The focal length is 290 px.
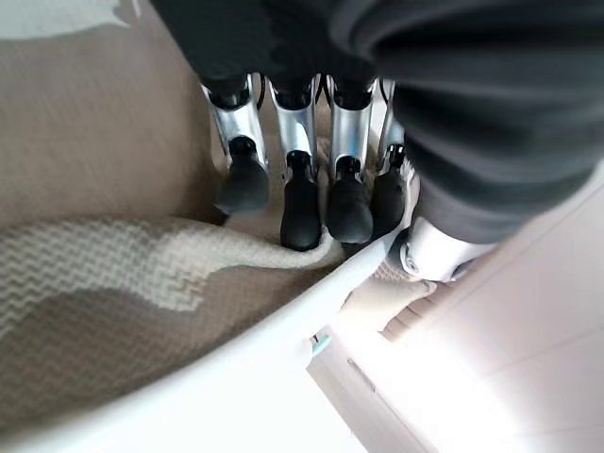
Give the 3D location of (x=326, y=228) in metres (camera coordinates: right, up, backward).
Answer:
(0.007, 0.006, -0.125)

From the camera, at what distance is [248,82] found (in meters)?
0.10

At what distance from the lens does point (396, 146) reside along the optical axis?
0.466 feet

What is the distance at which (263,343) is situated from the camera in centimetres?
10.2

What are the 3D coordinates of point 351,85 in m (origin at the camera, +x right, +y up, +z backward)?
(0.015, 0.057, -0.107)

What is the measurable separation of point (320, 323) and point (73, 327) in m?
0.08

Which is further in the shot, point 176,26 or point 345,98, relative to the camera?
point 345,98

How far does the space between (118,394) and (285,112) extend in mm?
112

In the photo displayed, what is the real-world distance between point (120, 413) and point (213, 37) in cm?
10.2

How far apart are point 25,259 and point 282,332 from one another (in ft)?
0.35

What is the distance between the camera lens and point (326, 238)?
0.417 ft

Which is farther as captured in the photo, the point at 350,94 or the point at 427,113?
the point at 350,94

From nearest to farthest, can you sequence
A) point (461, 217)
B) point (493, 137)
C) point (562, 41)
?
point (562, 41) < point (493, 137) < point (461, 217)

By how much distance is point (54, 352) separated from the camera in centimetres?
9.1

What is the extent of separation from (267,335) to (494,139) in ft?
0.29

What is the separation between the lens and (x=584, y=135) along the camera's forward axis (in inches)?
2.54

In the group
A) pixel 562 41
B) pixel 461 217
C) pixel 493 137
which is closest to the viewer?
pixel 562 41

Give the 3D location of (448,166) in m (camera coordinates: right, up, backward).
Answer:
(0.039, 0.022, -0.084)

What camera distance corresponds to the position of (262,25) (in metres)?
0.07

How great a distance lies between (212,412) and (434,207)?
111 mm

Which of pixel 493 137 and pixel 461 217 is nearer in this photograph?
pixel 493 137

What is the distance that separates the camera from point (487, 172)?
0.254 ft

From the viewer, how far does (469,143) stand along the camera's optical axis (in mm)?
72
